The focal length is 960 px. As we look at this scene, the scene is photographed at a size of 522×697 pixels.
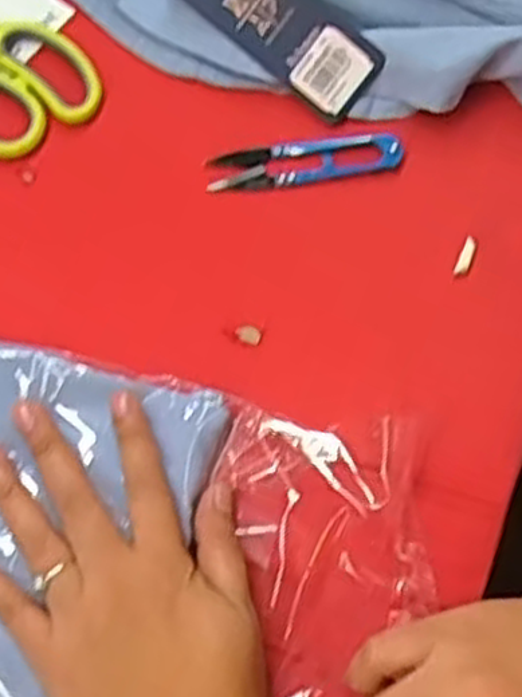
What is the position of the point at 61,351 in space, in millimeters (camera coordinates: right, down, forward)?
(-100, 2, 495)

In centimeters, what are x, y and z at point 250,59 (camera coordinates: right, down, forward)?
(-0.5, -15.5, 52.4)

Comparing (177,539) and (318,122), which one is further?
(318,122)

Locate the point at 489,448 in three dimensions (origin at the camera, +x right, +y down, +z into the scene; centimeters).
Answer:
(11.8, 5.2, 49.0)

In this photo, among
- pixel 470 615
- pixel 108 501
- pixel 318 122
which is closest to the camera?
pixel 470 615

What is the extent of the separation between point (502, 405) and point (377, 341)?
7.3cm

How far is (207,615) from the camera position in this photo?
1.420 feet

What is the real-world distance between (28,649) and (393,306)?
24.4 centimetres

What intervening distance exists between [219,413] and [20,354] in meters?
0.099

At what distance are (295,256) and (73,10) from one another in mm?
185

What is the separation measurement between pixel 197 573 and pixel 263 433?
0.076 metres

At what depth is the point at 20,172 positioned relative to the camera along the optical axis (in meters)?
0.521

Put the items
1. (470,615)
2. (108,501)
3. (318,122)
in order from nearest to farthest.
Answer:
1. (470,615)
2. (108,501)
3. (318,122)

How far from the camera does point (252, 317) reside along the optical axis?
505mm

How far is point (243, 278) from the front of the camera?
0.508m

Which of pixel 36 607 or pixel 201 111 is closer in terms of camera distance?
pixel 36 607

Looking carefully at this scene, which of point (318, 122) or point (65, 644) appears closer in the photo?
point (65, 644)

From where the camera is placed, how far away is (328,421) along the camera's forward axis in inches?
19.68

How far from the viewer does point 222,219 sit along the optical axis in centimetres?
51.8

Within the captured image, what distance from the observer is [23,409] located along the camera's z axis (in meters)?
0.472

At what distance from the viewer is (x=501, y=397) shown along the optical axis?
1.628 feet

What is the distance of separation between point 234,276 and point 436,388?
121 millimetres

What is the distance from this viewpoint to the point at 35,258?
51.4 centimetres
